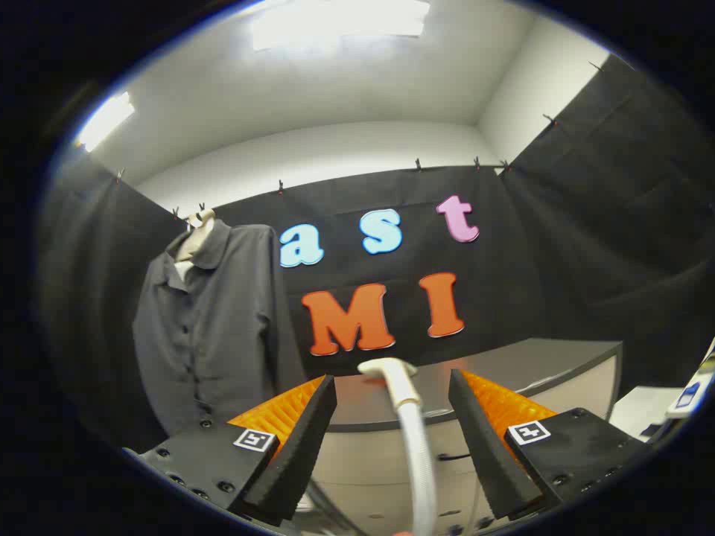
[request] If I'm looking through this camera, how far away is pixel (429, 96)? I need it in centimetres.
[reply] 193.1 centimetres.
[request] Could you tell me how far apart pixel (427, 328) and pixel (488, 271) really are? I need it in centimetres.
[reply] 44.4 centimetres.
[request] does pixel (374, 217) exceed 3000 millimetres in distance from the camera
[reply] Nope.
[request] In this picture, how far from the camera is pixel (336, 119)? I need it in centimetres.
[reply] 229.8 centimetres.
